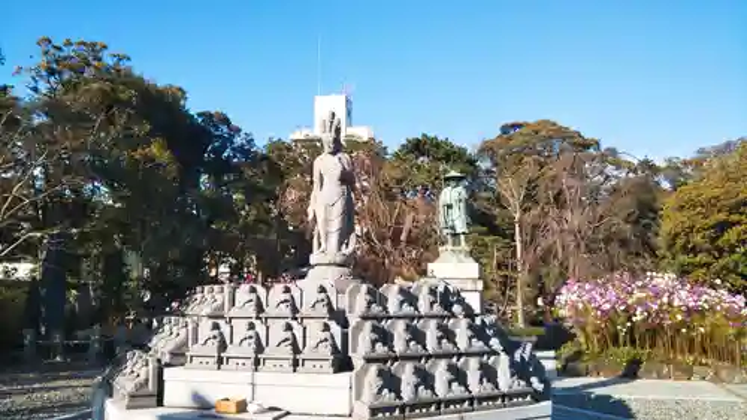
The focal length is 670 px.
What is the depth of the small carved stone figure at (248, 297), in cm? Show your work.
Edges: (252, 284), (252, 312)
Actual size ≈ 30.2 cm
Apparent size = 312 − 284 = 28 px
Depth = focal length × actual size / apparent size = 670 × 30.2 / 28 = 722.6 cm
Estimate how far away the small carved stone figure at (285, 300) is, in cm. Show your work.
Edges: (285, 285), (285, 312)
Actual size ≈ 30.5 cm
Apparent size = 312 − 285 = 27 px
Depth = focal length × actual size / apparent size = 670 × 30.5 / 27 = 756.9 cm
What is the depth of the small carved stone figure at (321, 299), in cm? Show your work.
Edges: (321, 284), (321, 313)
Actual size ≈ 31.7 cm
Apparent size = 313 − 284 = 29 px
Depth = focal length × actual size / apparent size = 670 × 31.7 / 29 = 732.4 cm
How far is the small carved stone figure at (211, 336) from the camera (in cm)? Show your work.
Edges: (214, 321), (214, 345)
Actual size ≈ 26.4 cm
Apparent size = 345 − 321 = 24 px
Depth = focal length × actual size / apparent size = 670 × 26.4 / 24 = 737.0 cm
